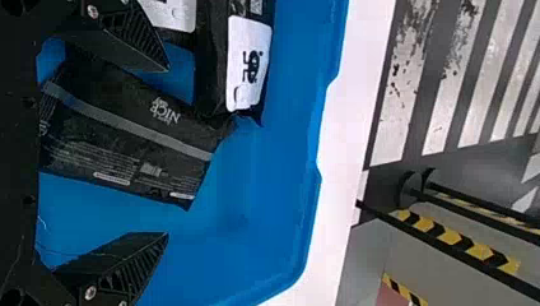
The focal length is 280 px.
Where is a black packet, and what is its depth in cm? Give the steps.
Location: (127, 142)
Edge pixels: (116, 188), (144, 85)
Apparent span = sqrt((144 - 116)**2 + (188 - 85)**2) = 107 px
Actual span ~ 7.7 cm
Distance = focal length * actual span / apparent span = 280 * 7.7 / 107 = 20.1 cm
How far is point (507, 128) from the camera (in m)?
3.56
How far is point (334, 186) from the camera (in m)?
0.39
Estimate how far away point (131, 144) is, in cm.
19.3
